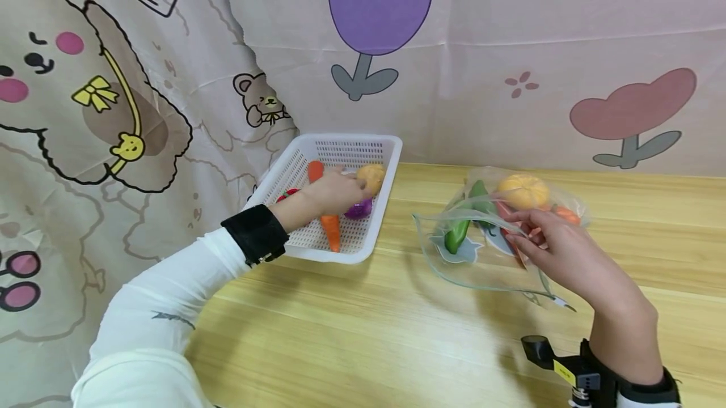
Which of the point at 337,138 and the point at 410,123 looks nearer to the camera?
the point at 410,123

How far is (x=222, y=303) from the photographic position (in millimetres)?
473

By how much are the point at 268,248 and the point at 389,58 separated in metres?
0.378

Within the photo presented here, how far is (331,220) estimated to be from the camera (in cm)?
52.6

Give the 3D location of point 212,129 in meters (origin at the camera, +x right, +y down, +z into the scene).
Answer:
(-0.284, -0.161, 0.500)

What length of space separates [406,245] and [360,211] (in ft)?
0.394

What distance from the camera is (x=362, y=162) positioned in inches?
25.20

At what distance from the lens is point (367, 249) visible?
405mm

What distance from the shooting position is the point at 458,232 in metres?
0.476

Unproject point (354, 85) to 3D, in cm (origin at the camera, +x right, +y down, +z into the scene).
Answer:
(-0.9, -24.6, 48.5)

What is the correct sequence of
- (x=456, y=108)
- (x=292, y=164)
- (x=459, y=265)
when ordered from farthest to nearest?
1. (x=292, y=164)
2. (x=456, y=108)
3. (x=459, y=265)

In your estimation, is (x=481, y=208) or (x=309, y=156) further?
(x=309, y=156)

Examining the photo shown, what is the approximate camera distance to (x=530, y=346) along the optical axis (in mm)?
290

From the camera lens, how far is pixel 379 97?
0.499 metres

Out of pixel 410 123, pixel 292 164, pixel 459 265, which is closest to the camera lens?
pixel 459 265

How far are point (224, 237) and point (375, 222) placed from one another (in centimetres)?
22.7

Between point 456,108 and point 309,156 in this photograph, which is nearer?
point 456,108

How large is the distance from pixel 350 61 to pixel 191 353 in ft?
1.979

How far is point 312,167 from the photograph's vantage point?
2.140 ft

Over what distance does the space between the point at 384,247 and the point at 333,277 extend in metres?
0.117

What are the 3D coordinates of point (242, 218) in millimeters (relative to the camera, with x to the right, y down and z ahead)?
(-140, 18, 311)

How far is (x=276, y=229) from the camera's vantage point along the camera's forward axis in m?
0.312

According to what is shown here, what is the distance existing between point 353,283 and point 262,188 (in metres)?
0.278
